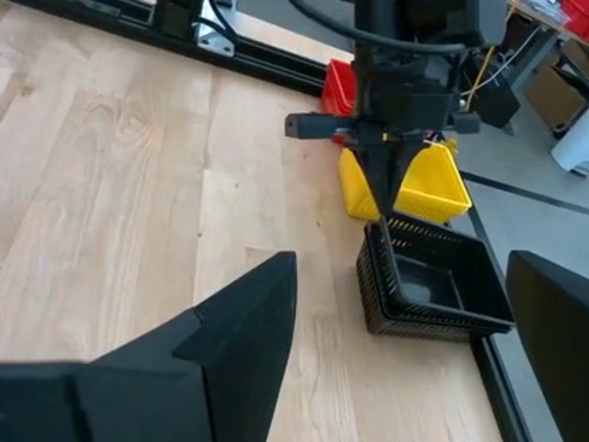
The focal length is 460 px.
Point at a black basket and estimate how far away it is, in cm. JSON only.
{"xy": [461, 314], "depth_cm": 43.5}
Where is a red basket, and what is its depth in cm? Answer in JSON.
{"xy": [337, 95], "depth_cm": 61.6}
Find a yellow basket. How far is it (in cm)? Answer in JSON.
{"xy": [433, 199], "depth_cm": 53.8}
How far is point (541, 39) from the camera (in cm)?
307.9
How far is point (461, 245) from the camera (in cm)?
52.5
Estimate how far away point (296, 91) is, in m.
0.69
